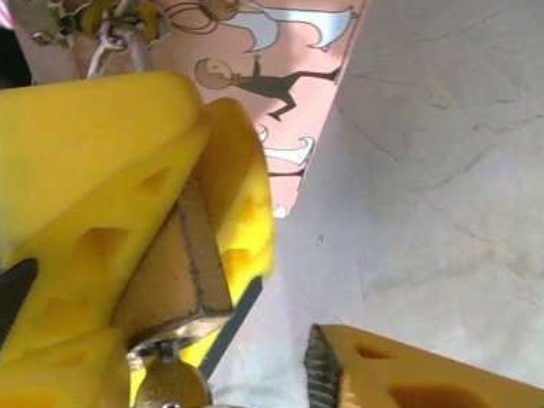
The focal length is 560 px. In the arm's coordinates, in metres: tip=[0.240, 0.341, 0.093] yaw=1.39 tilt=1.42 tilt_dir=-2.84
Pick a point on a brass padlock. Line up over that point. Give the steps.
Brass padlock: at (183, 250)
Going straight down, the gripper lands at: (221, 356)
Gap right in the image ≈ 0.010 m (as if seen from straight overhead; perspective puts the point's pixel left of the landing spot)
Gap up in the image ≈ 0.013 m
Image right, in the arm's axes = (cos(yaw), sin(yaw)) = (cos(1.39), sin(1.39)) = (0.180, 0.984)
Image up, in the arm's axes = (-sin(yaw), cos(yaw)) = (-0.984, 0.180)
Move = gap right * image right + gap up * image up = 0.010 * (0.180, 0.984) + 0.013 * (-0.984, 0.180) = (-0.011, 0.012) m
Target = tip + move = (0.240, 0.341) + (-0.011, 0.012) = (0.229, 0.353) m
Length of the move = sqrt((-0.011)^2 + 0.012^2) = 0.016 m
Lined up to begin with (within 0.02 m)? 0.016 < 0.02, so yes
